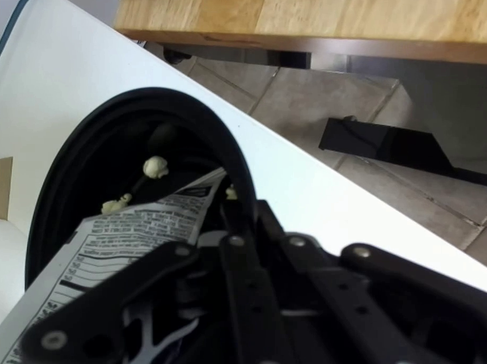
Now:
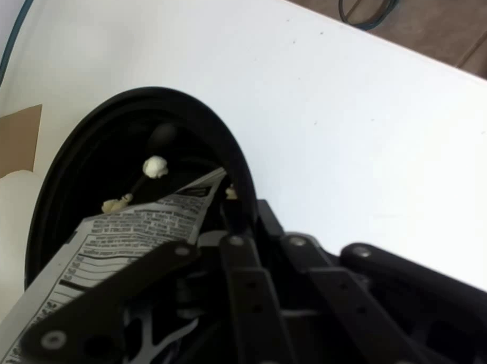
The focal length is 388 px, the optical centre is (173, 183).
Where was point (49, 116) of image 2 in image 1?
[20, 169]
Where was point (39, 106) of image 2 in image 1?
[10, 158]
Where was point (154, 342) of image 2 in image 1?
on the gripper
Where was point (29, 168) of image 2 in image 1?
[4, 216]
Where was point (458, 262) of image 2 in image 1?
hidden
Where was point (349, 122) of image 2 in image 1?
hidden
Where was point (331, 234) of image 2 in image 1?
hidden
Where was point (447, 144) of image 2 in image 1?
[327, 227]
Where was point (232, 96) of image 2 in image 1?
hidden
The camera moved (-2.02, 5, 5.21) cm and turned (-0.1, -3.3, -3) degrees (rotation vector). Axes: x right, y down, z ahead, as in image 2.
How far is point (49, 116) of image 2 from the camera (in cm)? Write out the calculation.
In image 1: (20, 169)
Lens distortion: small
Without the rotation = (20, 169) rotated by (0.1, 3.3, 3) degrees = (46, 161)
Shift in y = 161 - 116 = 45 px
Pixels from centre = 161 - 183 = -22 px
Depth = (focal length × move down - pixels from centre × move ahead) / shift = (388 × 5 - (-22) × 5.21) / 45 = (1940 - (-114.62)) / 45 = 2054.62 / 45 = 45.7 cm
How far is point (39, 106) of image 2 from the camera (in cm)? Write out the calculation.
In image 1: (10, 158)
Lens distortion: small
Without the rotation = (10, 158) rotated by (0.1, 3.3, 3) degrees = (37, 150)
Shift in y = 150 - 106 = 44 px
Pixels from centre = 150 - 183 = -33 px
Depth = (focal length × move down - pixels from centre × move ahead) / shift = (388 × 5 - (-33) × 5.21) / 44 = (1940 - (-171.93)) / 44 = 2111.93 / 44 = 48.0 cm
